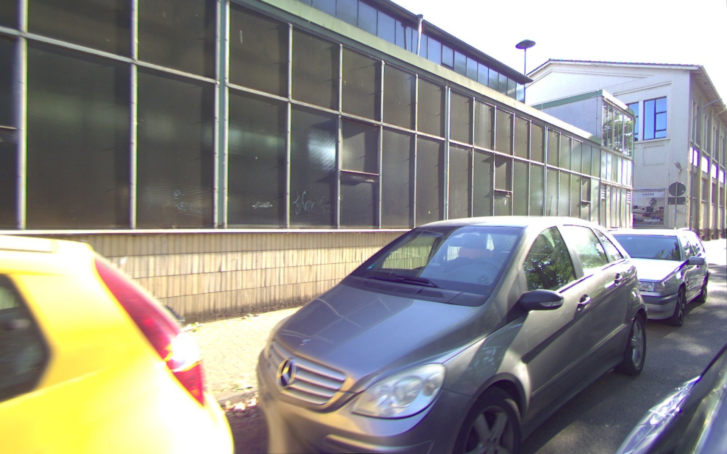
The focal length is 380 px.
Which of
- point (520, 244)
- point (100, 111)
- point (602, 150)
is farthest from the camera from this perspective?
point (602, 150)

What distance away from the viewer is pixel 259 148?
5483 mm

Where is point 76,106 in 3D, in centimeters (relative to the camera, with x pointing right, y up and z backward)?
(-306, 121, -407)

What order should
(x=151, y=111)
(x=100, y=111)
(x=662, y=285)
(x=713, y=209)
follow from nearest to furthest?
(x=100, y=111), (x=151, y=111), (x=662, y=285), (x=713, y=209)

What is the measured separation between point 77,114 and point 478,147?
25.7ft

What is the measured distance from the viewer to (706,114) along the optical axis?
28.9 metres

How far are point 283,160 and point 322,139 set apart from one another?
81 cm

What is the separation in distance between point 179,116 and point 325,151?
2.21m

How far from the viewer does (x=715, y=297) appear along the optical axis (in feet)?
24.1

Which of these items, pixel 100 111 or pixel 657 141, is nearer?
pixel 100 111

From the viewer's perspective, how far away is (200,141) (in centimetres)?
496

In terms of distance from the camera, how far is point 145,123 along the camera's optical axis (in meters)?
4.55

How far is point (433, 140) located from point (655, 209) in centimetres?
2565

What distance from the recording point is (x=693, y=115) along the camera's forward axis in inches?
961

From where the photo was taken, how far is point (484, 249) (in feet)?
12.8

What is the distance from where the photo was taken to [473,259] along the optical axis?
3.96 m

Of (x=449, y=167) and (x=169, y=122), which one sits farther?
(x=449, y=167)

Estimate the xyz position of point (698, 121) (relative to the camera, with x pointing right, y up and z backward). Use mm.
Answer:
(21879, 6272, -24212)

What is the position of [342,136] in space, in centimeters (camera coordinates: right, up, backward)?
(-28, 142, -642)

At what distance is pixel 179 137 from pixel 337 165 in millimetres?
2531

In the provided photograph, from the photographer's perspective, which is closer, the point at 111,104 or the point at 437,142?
the point at 111,104

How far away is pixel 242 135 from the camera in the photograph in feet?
17.2

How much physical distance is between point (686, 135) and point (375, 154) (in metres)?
27.5
